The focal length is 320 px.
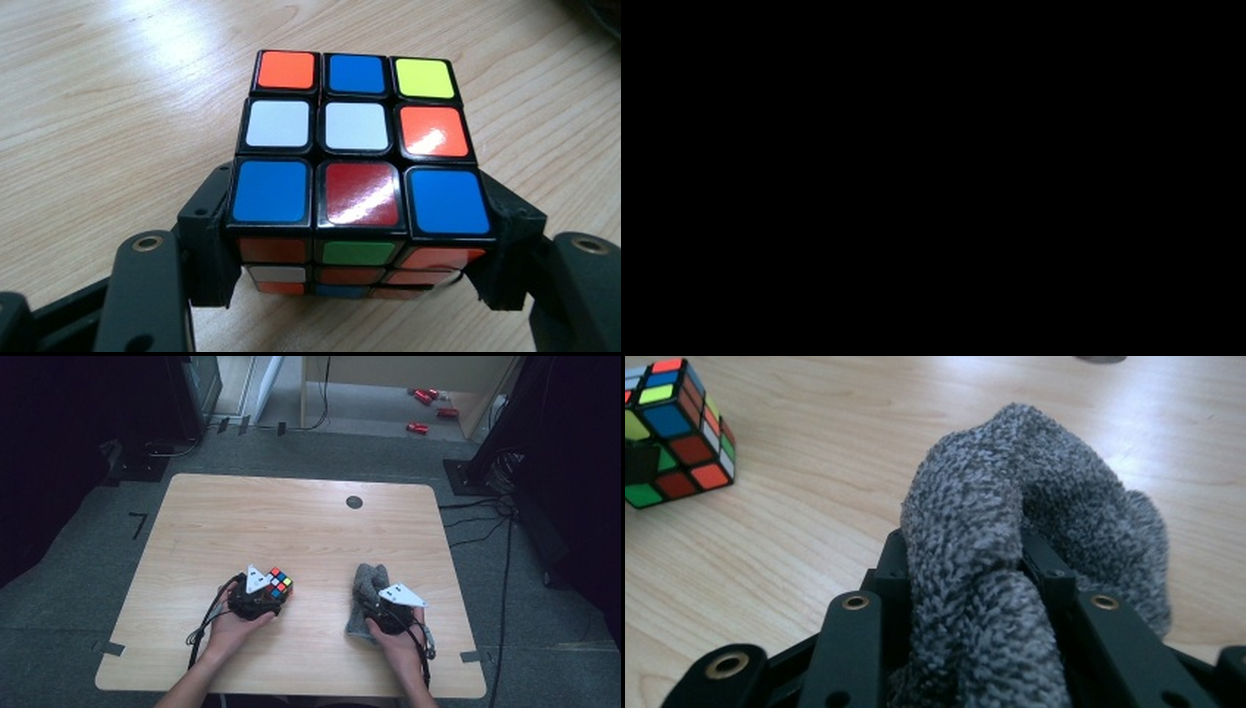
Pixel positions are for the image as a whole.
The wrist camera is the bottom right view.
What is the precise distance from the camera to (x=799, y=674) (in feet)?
0.211

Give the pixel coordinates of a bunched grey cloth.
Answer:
(1020,525)

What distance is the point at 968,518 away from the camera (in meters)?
0.071

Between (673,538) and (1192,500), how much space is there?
0.930 feet

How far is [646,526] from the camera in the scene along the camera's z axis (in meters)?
0.179

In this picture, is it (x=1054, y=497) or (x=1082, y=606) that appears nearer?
(x=1082, y=606)

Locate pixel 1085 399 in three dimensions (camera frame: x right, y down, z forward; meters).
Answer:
(0.118, -0.104, 0.248)

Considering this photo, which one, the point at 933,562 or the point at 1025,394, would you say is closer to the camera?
the point at 933,562

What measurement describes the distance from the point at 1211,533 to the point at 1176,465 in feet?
0.182

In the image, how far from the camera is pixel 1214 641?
12.4 cm

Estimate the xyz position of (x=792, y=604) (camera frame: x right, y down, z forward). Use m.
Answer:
(-0.064, 0.033, 0.142)

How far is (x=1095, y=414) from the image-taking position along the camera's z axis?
0.766 feet

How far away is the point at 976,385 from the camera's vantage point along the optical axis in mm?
271

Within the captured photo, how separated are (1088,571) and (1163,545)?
4.1cm

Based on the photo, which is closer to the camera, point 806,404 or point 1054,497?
point 1054,497

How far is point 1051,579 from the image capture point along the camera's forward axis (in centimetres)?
7.1

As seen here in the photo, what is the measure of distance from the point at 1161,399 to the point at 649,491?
35.3 centimetres

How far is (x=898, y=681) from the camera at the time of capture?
7.6 centimetres
